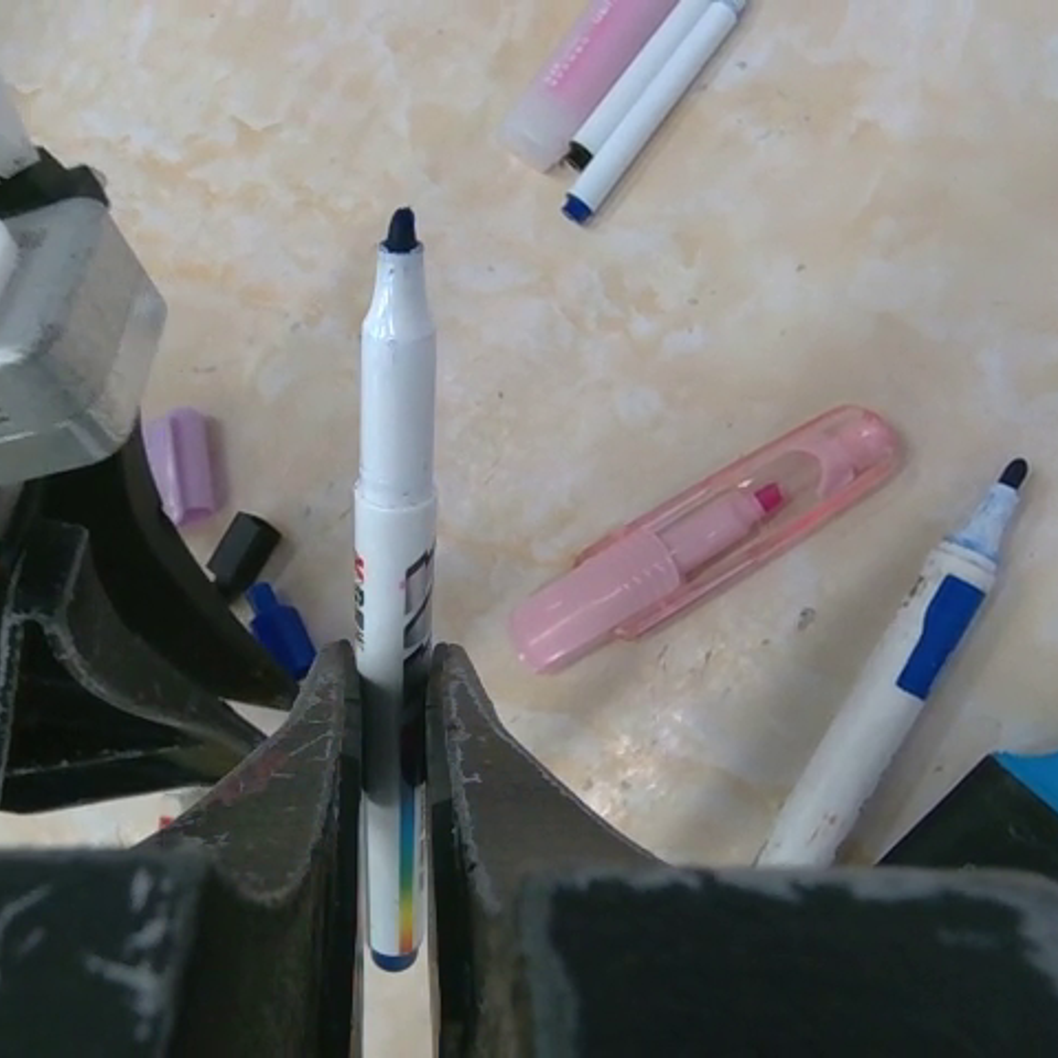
The physical width of the pink highlighter seen at [776, 494] comes out to 2.6 centimeters.
Between the pink highlighter seen at [776, 494] and the white pen seen at [393, 494], the greater distance from the camera belongs to the pink highlighter.
The object referred to as the pink highlighter seen at [776, 494] is roughly 10.8 centimeters long.
In camera coordinates, the black cap seen at [252, 538] has a depth of 31.1 centimeters.
